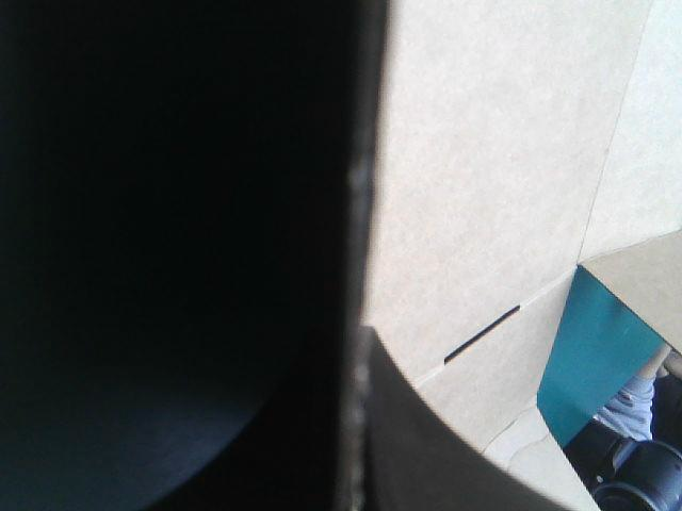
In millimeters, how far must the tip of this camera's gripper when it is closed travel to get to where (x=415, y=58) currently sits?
78

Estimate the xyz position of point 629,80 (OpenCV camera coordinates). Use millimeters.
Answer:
(127, -65, 232)

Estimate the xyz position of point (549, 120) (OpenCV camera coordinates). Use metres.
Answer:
(0.078, -0.040, 0.196)

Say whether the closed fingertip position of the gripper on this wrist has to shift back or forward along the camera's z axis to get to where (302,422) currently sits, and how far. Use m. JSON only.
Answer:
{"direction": "back", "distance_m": 0.041}

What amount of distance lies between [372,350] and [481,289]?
122 millimetres

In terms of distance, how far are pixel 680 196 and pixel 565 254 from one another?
0.165 m

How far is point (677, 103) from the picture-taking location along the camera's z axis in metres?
0.291

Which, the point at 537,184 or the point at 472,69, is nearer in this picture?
the point at 472,69

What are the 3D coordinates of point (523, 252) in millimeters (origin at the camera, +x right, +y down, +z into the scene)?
(81, 10, 229)

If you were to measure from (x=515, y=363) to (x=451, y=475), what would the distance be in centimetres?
23.5

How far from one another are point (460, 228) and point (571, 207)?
0.298ft

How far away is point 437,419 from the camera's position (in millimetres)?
80

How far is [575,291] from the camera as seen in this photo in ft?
0.975

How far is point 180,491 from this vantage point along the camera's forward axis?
2.48 inches

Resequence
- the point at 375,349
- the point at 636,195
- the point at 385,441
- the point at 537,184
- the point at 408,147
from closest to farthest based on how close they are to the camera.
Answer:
the point at 385,441 < the point at 375,349 < the point at 408,147 < the point at 537,184 < the point at 636,195

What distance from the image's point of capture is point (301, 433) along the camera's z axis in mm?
76

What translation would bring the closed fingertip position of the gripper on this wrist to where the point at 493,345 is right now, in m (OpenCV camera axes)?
(0.072, 0.024, 0.130)

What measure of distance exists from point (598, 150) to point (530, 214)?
0.174ft

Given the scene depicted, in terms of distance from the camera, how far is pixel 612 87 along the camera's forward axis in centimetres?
22.3

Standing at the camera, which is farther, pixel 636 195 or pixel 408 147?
pixel 636 195

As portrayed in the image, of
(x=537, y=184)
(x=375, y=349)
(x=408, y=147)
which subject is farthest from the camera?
(x=537, y=184)

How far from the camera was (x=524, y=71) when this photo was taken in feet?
0.560

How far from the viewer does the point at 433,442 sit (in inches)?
2.87

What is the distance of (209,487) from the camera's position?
6.3 cm

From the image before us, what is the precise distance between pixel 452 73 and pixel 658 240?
281mm
